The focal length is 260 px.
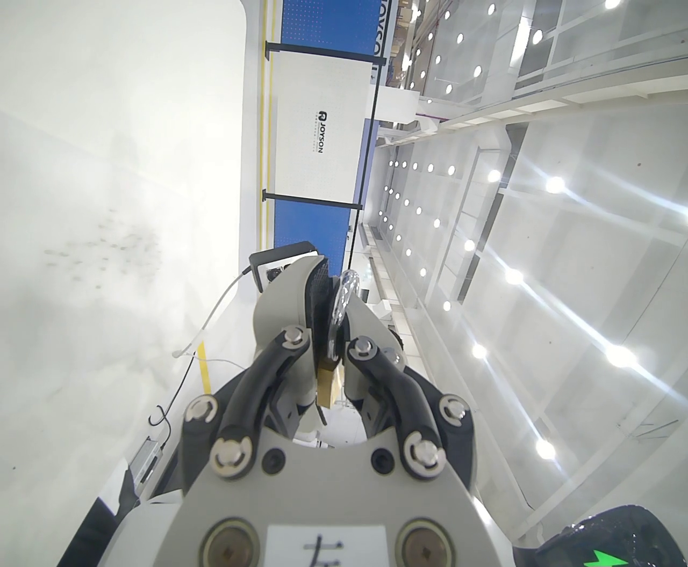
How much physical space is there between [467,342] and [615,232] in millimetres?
4491

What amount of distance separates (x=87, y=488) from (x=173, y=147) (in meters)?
0.395

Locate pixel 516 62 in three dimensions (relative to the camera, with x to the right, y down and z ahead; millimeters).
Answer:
(5110, -6197, 6596)

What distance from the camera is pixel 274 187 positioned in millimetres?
3014

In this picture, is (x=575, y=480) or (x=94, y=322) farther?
(x=575, y=480)

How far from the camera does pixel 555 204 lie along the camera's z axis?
19.057 feet

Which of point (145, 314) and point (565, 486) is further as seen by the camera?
point (565, 486)

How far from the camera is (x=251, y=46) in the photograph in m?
2.036

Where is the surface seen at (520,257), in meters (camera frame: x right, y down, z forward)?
(4.850, -0.687, 6.546)

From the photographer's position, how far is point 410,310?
10131 mm

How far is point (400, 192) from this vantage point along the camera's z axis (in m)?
11.416

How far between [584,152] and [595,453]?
20.673 feet

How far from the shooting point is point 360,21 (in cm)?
224.3

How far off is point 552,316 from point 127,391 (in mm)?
7608

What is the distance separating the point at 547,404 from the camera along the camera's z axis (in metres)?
5.640

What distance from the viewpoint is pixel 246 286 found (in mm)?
2953

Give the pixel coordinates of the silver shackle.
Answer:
[344, 299]

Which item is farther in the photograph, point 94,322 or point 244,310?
point 244,310
